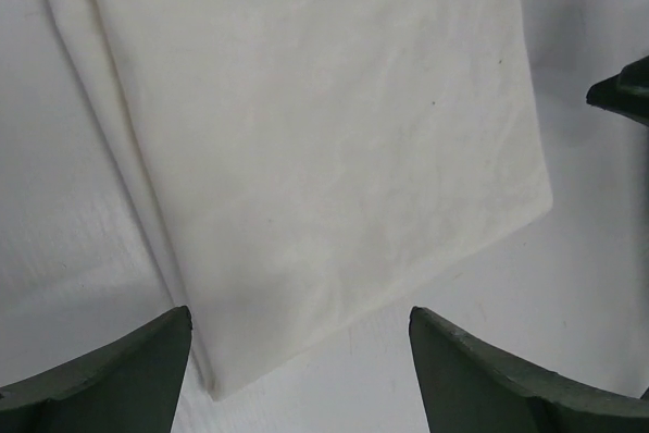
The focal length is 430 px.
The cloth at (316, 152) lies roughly 8.2 centimetres from the fingertips.
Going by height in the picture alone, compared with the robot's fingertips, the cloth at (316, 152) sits higher.
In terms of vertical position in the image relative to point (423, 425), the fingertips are further up.
